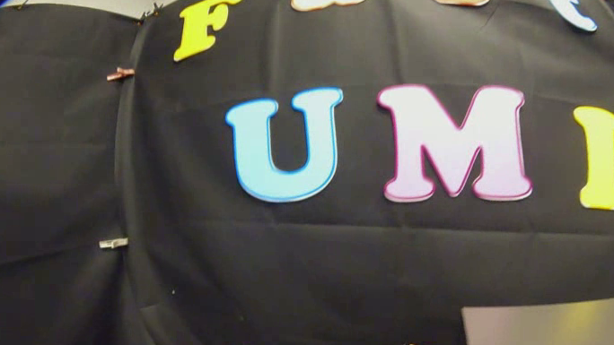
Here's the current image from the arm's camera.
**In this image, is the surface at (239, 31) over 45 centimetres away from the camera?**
yes

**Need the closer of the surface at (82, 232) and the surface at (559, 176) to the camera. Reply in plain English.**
The surface at (559, 176) sits closer.

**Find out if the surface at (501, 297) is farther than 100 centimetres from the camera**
no

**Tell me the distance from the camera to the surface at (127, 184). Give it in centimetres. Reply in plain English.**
Depth: 93.9 centimetres.

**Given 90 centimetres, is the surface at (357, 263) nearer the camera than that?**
yes

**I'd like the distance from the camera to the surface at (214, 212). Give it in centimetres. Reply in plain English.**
The depth is 81.3 centimetres.

